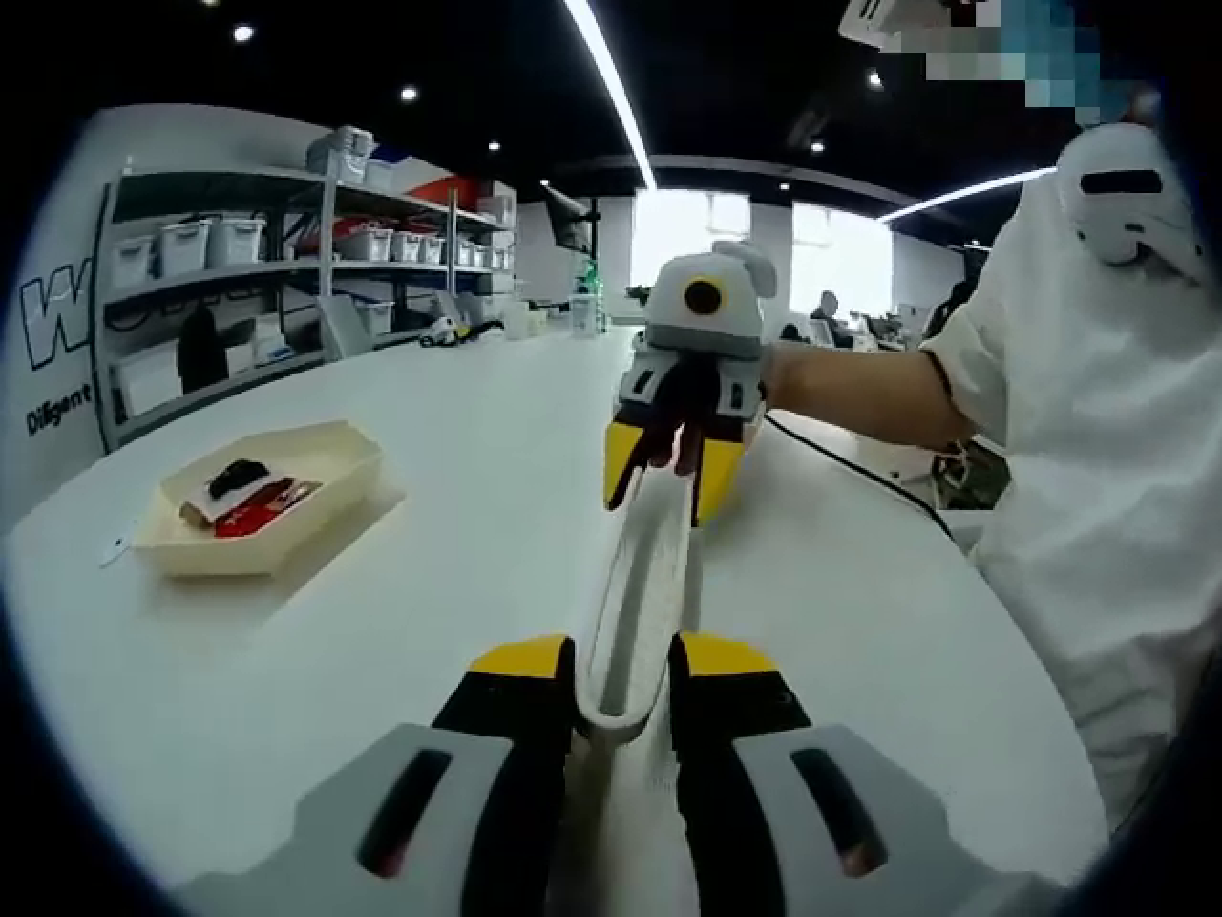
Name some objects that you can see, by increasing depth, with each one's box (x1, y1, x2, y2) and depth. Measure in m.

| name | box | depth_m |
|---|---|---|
| metal storage shelf | [336, 181, 510, 233] | 1.904 |
| white storage bin | [365, 160, 393, 193] | 1.932 |
| white storage bin | [334, 227, 393, 262] | 2.107 |
| white storage bin | [390, 231, 424, 262] | 2.442 |
| white storage bin | [357, 302, 393, 336] | 2.443 |
| white storage bin | [420, 237, 445, 266] | 2.785 |
| white storage bin | [477, 195, 516, 227] | 3.958 |

